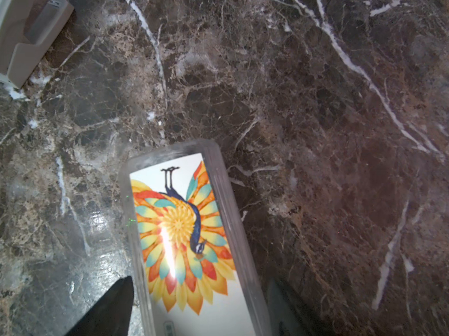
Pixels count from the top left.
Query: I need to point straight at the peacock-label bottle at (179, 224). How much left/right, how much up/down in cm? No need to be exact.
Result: Getting the TCP in line with the peacock-label bottle at (179, 224) takes 1 cm to the left and 2 cm up.
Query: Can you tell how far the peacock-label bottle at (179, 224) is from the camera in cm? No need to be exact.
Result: The distance between the camera and the peacock-label bottle at (179, 224) comes out to 11 cm.
